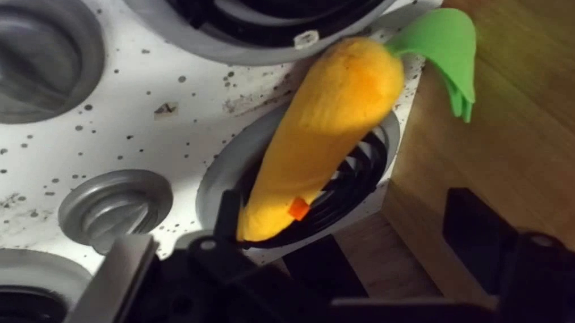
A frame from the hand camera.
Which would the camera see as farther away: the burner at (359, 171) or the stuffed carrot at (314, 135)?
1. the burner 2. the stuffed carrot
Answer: 1
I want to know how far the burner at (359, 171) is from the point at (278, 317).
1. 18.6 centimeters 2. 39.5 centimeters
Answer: 1
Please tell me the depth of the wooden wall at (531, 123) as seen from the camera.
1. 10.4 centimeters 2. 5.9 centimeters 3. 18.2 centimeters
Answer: 3
